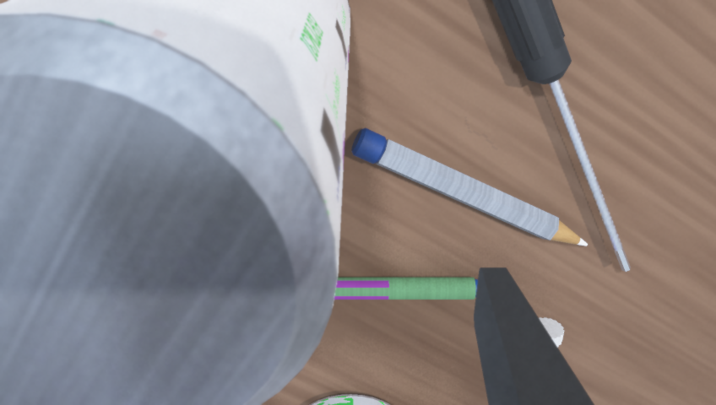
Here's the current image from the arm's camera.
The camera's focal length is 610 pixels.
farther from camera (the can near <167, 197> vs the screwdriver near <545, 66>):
screwdriver
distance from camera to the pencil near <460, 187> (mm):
197
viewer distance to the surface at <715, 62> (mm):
186
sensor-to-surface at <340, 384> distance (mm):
251
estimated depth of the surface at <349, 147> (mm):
200
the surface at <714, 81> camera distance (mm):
189
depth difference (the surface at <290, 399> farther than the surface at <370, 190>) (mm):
47
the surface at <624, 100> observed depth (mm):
192
